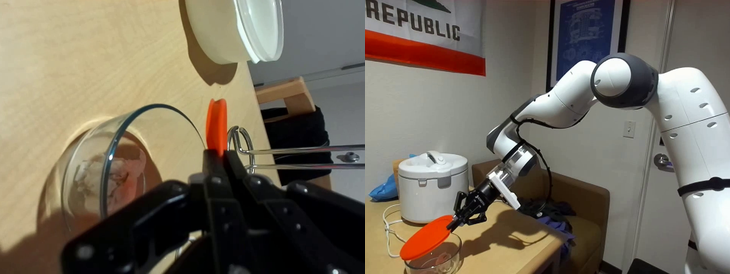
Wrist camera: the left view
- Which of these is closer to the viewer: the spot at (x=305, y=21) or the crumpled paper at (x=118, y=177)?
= crumpled paper at (x=118, y=177)
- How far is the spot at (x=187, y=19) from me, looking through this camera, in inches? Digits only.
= 17.4
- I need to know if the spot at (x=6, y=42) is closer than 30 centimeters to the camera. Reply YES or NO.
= YES
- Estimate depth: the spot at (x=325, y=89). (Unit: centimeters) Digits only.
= 207.3
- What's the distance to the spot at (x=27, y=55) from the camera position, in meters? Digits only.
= 0.219
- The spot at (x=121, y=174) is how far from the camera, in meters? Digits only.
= 0.235
